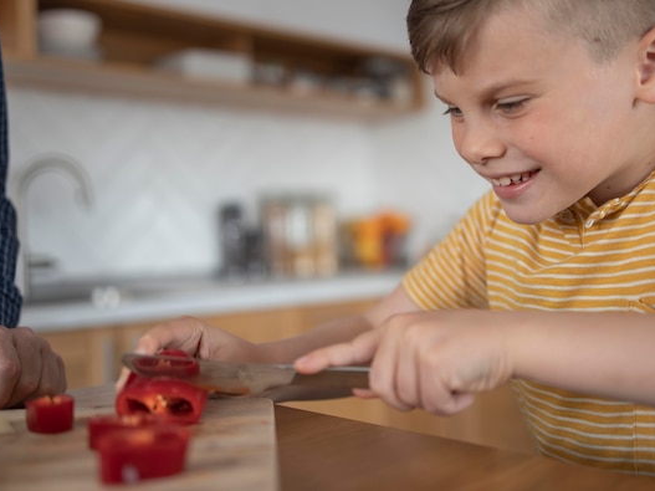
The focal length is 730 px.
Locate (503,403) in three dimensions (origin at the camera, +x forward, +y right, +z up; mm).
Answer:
(2284, 550, -493)

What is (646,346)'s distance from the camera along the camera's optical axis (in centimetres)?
55

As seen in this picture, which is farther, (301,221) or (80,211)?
(301,221)

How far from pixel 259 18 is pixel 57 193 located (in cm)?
90

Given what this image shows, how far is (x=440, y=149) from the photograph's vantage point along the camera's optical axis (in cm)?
305

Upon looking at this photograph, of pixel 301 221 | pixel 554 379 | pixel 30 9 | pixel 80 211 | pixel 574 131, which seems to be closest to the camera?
pixel 554 379

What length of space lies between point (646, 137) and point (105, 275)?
208cm

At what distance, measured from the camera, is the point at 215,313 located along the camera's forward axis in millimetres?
2128

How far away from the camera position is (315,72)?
9.95ft

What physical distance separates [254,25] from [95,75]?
0.58m

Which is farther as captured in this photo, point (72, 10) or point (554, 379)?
point (72, 10)

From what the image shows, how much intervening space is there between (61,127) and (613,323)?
7.23ft

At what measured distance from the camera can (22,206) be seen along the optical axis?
2196 mm

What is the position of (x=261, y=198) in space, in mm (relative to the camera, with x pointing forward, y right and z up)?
(2956, -268, 192)

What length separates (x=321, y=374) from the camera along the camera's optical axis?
0.61 metres

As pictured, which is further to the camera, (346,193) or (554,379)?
(346,193)

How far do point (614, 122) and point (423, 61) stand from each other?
0.65ft

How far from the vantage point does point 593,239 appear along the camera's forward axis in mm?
822

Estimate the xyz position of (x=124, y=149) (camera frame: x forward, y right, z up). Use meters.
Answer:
(2.57, -0.72, 0.34)

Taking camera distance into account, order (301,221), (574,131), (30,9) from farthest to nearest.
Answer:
(301,221)
(30,9)
(574,131)

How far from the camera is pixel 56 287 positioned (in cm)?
232

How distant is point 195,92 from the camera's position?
2.57m

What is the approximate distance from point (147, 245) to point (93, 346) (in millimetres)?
770
